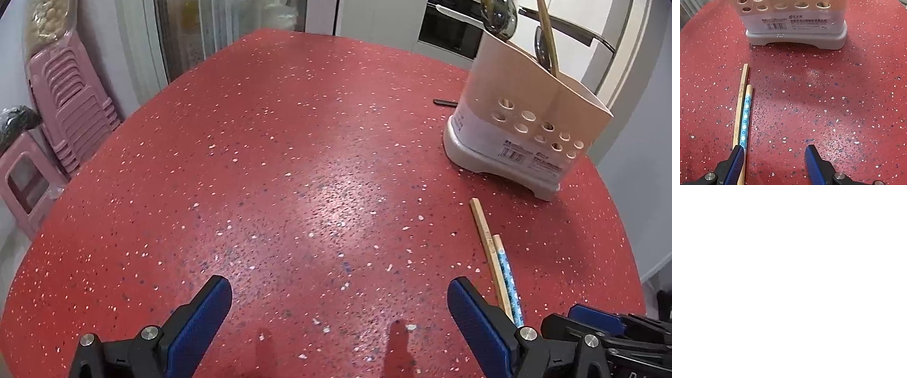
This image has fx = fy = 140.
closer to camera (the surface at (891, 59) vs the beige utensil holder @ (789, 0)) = the beige utensil holder @ (789, 0)
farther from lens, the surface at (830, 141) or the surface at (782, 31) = the surface at (782, 31)
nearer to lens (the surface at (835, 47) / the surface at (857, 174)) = the surface at (857, 174)
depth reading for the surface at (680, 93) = 200 millimeters
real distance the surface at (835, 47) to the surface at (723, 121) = 175 millimeters
